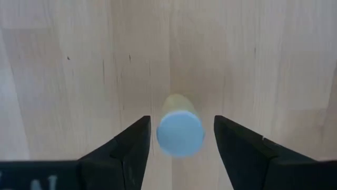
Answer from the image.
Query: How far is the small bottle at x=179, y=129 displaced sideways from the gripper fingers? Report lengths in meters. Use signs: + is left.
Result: 0.004
